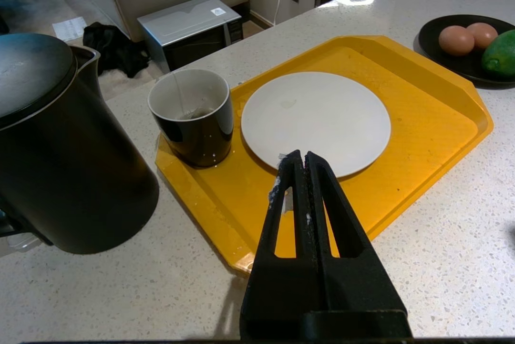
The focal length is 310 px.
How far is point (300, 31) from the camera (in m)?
0.593
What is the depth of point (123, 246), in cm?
34.5
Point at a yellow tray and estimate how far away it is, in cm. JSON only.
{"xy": [440, 117], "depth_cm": 45.3}
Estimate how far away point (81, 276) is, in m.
0.324
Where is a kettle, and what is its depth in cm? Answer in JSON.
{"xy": [58, 170], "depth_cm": 25.2}
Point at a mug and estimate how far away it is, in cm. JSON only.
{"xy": [188, 99], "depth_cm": 38.2}
